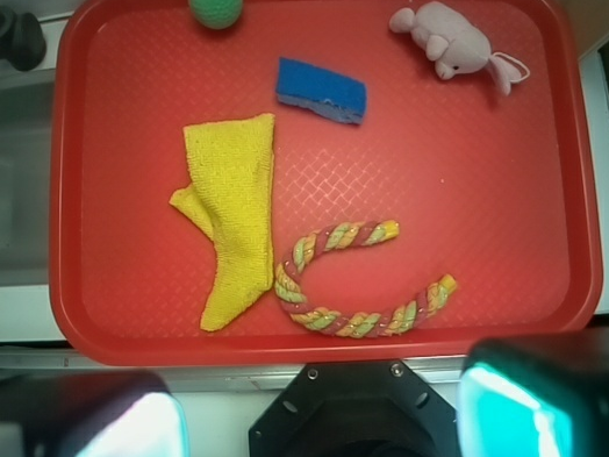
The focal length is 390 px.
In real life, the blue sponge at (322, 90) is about 69 millimeters long.
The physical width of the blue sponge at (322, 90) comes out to 32 millimeters.
